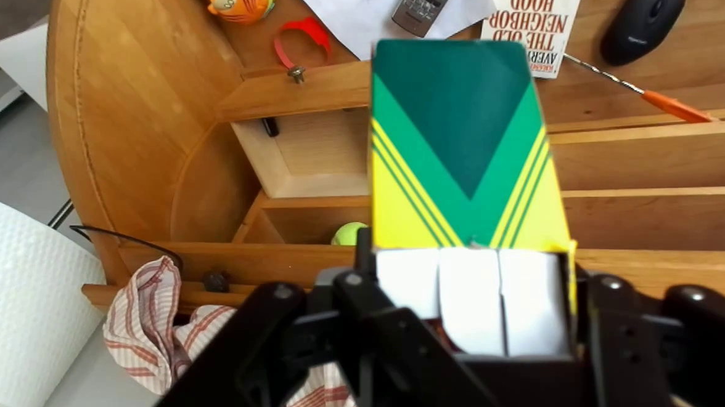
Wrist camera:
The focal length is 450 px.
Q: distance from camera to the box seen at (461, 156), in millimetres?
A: Approximately 151 mm.
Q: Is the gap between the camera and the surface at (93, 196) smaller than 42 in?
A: Yes.
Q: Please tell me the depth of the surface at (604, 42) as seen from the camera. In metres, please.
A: Approximately 0.556 m.
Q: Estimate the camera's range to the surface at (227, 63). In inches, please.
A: Approximately 28.4 in.
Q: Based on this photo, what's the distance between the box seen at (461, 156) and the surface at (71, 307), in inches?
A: Approximately 28.2 in.
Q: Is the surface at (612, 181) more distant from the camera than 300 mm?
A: Yes.
